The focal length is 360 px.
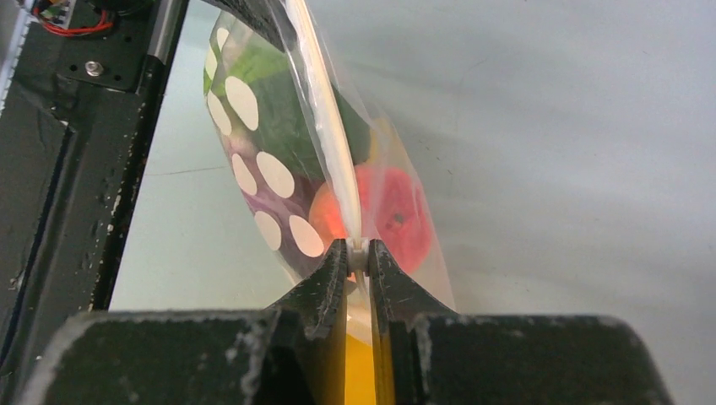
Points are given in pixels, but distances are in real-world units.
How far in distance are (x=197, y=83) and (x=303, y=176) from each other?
0.264m

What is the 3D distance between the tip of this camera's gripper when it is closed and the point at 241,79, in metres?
0.097

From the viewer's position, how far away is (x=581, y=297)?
0.409 meters

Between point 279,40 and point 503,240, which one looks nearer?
point 279,40

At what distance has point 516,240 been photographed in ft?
1.323

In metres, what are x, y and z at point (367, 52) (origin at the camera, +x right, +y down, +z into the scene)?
(0.007, -0.166, 0.397)

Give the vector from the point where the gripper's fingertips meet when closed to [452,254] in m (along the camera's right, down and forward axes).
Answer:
(0.099, 0.037, 0.243)

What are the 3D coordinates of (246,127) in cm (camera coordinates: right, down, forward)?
(-5.8, -3.9, 18.4)

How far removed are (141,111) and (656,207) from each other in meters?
0.586

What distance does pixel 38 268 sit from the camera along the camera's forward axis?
33.4 cm

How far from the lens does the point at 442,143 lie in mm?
400

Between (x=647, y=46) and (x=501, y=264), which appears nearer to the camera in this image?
(x=501, y=264)

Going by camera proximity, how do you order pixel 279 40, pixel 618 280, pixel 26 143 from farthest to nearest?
pixel 618 280, pixel 26 143, pixel 279 40

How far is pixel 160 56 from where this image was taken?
14.39 inches

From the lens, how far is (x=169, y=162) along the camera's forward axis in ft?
1.183

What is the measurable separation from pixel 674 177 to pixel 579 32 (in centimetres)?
21.1

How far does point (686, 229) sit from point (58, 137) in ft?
2.279

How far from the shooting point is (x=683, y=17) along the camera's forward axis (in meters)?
0.458

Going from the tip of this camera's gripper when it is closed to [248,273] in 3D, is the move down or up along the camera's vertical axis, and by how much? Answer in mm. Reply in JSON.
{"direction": "down", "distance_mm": 53}

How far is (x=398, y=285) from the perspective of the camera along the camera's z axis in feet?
0.306

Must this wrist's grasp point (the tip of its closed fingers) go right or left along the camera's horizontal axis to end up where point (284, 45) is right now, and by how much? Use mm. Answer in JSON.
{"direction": "left", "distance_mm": 27}

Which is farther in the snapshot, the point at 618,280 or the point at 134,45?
the point at 618,280

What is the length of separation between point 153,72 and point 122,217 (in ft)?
0.483

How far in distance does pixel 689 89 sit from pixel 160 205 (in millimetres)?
634

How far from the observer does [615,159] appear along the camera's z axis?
0.429 m

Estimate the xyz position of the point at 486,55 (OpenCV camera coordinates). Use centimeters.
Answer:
(14.5, -17.2, 41.6)

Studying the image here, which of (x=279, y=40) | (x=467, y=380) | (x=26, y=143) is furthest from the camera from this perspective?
(x=26, y=143)
